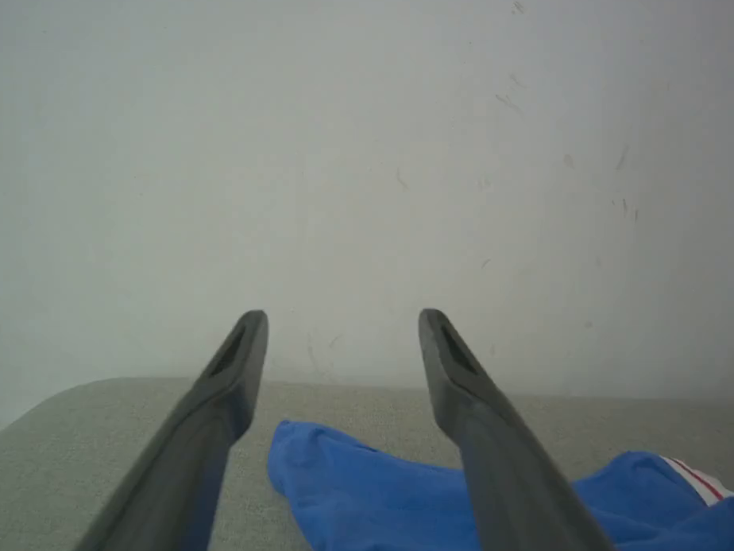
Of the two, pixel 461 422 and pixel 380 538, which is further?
pixel 380 538

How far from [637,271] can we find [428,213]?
28.7cm

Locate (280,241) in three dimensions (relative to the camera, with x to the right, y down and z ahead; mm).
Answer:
(-118, -46, 527)

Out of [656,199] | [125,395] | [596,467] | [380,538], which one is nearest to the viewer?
[380,538]

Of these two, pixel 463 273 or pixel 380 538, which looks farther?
pixel 463 273

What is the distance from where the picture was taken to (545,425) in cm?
38.7

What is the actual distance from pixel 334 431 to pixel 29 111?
55.7 cm

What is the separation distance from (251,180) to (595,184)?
1.417 feet

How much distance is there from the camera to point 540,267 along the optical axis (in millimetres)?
523

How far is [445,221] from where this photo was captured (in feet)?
1.669

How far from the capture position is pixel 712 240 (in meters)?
0.501

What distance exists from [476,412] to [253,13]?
20.16 inches

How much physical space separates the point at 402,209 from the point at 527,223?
0.524 feet

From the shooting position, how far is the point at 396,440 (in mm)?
358

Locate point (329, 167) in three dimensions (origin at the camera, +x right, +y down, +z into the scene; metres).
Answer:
(-0.048, -0.136, 0.493)

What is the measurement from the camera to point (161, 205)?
0.516 meters

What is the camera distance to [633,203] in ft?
1.608

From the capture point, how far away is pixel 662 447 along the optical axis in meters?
0.359

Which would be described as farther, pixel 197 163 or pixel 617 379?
pixel 617 379

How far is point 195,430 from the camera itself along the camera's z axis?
0.069 meters

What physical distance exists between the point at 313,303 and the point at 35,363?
47.4cm

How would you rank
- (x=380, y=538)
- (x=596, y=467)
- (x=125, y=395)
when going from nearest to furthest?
(x=380, y=538) < (x=596, y=467) < (x=125, y=395)

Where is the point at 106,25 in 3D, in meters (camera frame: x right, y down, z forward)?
(-0.315, -0.301, 0.445)
